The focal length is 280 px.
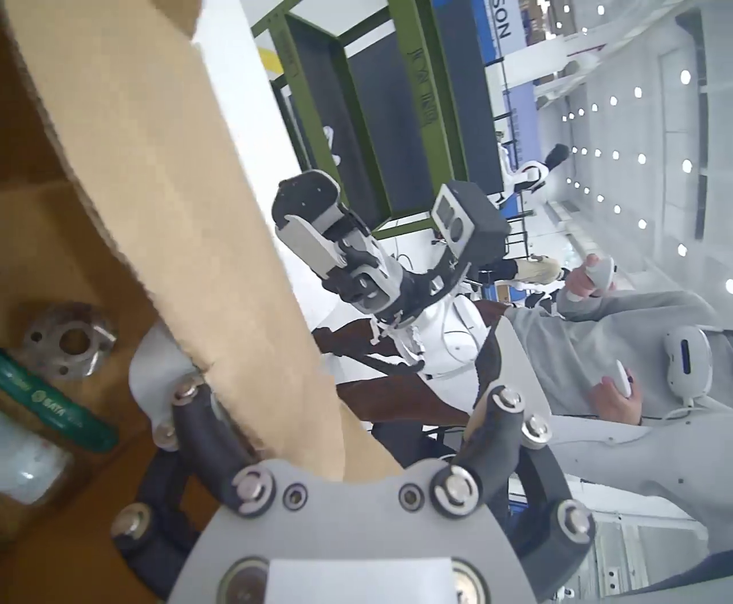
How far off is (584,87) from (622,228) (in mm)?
2574

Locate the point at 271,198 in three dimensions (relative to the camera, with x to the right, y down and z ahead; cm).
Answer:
(-12.4, -15.4, 39.4)

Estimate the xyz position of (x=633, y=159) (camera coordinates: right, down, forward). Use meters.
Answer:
(4.151, -2.173, 3.737)

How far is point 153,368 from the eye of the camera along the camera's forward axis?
0.280 feet

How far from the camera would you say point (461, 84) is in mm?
1076

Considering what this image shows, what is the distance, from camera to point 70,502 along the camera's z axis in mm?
182

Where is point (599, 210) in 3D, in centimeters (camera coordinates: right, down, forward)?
(443.4, -170.4, 473.9)

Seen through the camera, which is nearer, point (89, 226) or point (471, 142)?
point (89, 226)

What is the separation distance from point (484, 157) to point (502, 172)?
0.104 meters

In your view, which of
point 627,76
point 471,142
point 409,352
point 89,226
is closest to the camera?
point 89,226

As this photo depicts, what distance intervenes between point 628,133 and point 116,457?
6.123m

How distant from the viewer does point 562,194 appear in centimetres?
518.5

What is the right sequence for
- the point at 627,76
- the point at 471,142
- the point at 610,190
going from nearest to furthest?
1. the point at 471,142
2. the point at 627,76
3. the point at 610,190

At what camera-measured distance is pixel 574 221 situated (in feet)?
15.811

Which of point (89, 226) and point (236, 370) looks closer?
point (236, 370)

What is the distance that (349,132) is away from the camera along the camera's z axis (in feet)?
3.298

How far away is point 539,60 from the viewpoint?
3417 mm

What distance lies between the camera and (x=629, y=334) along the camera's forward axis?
0.601m

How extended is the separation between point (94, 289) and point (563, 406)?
841 mm

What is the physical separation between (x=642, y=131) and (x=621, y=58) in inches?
44.91

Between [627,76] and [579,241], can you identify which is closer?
[627,76]

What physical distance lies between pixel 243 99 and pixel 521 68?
4.919m

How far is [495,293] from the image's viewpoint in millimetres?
4406
